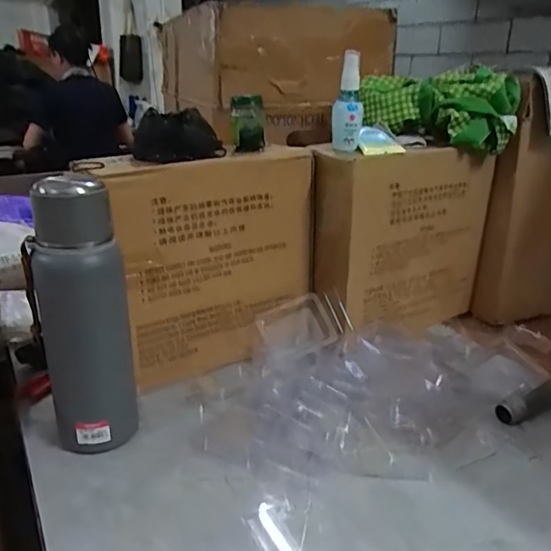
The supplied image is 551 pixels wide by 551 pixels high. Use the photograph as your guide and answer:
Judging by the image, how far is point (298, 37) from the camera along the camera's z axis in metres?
0.87

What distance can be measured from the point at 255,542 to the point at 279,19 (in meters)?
0.74

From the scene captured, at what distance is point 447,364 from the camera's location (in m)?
0.64

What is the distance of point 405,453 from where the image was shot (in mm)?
556

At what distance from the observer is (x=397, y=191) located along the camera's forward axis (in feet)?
2.30

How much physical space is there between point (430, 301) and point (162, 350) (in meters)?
0.41

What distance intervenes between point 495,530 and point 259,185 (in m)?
0.44

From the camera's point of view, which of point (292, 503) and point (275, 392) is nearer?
point (292, 503)

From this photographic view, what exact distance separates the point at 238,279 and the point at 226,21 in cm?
43.3

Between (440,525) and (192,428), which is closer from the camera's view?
(440,525)

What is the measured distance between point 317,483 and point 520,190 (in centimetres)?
54.1

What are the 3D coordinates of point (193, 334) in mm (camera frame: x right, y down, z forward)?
(-104, 75, 675)

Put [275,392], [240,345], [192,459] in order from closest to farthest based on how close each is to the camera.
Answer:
1. [192,459]
2. [275,392]
3. [240,345]

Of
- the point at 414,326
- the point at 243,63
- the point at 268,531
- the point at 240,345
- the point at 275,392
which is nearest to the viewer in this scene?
the point at 268,531

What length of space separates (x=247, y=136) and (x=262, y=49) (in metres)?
0.22

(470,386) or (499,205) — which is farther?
(499,205)

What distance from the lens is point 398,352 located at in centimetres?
66.4

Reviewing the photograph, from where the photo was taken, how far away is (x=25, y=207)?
1.18m

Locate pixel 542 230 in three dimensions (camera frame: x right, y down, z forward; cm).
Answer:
(41.5, -6.9, 82.0)

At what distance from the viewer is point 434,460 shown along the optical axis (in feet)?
1.80

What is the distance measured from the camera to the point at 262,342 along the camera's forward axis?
0.72 m

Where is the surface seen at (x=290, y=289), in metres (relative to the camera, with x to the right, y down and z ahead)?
(0.021, 0.020, 0.745)

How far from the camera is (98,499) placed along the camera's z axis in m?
0.50
